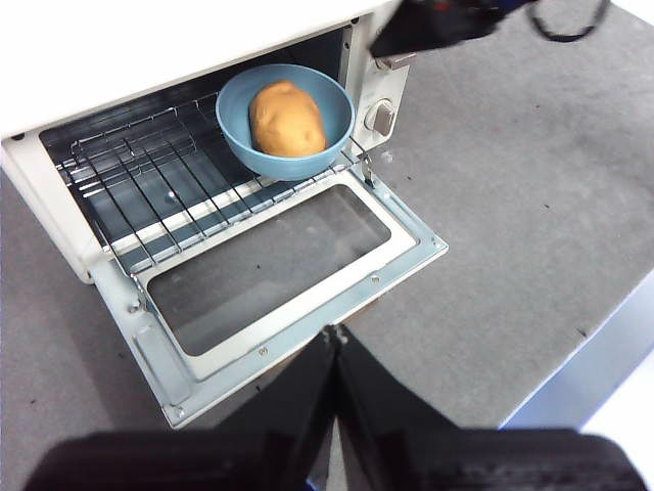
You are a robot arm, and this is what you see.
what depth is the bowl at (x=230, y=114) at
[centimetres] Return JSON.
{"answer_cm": 41.4}
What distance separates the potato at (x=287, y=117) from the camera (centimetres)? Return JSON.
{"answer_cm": 39.3}
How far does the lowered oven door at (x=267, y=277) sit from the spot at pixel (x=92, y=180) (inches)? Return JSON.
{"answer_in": 8.0}
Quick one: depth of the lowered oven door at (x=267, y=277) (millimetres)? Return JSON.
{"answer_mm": 466}
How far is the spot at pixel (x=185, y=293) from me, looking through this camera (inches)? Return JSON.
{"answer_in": 17.6}
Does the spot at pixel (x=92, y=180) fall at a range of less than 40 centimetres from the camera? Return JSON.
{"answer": false}
